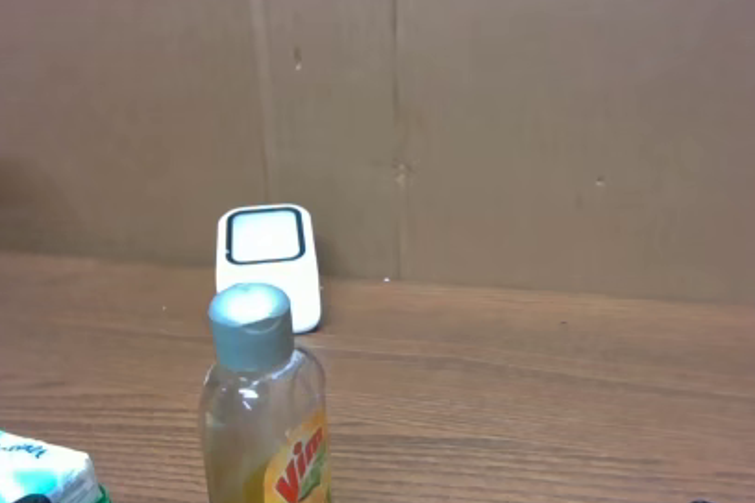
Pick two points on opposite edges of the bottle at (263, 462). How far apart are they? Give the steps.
True size ≈ 4.9 cm
Edges: (206, 468), (325, 456)
Size in pixels = √((325 - 206)² + (468 - 456)²) = 120 px
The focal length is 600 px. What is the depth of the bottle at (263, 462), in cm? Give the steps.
Distance = focal length · true size / size in pixels = 600 · 4.9 / 120 = 24.5 cm
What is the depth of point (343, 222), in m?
0.649
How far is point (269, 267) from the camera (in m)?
0.533
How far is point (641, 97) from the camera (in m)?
0.523
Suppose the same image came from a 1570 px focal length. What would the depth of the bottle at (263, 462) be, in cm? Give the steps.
Distance = focal length · true size / size in pixels = 1570 · 4.9 / 120 = 64.1 cm
